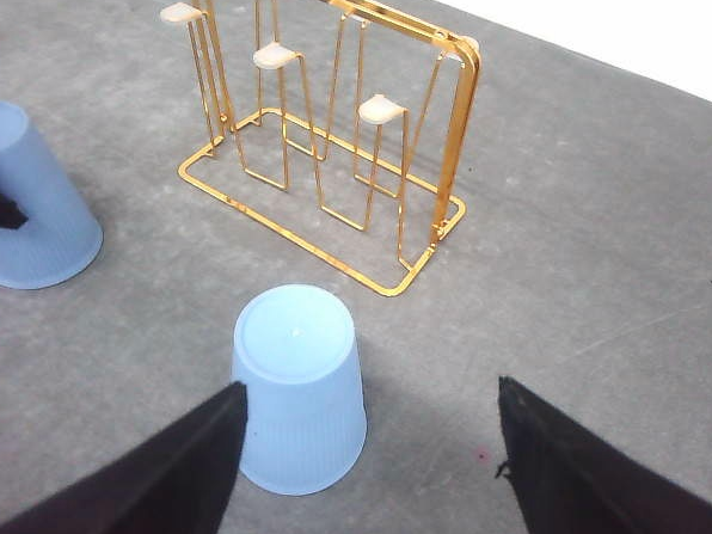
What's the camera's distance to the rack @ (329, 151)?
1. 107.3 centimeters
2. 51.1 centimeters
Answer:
2. 51.1 centimeters
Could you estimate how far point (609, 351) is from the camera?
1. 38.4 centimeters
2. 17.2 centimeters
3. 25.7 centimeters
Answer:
1. 38.4 centimeters
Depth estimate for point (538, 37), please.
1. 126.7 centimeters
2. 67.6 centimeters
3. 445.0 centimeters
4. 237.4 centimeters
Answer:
2. 67.6 centimeters
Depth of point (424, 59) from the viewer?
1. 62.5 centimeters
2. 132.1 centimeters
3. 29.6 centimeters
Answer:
1. 62.5 centimeters
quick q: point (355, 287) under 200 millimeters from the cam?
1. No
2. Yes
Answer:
1. No
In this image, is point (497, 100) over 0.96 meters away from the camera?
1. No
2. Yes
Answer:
1. No
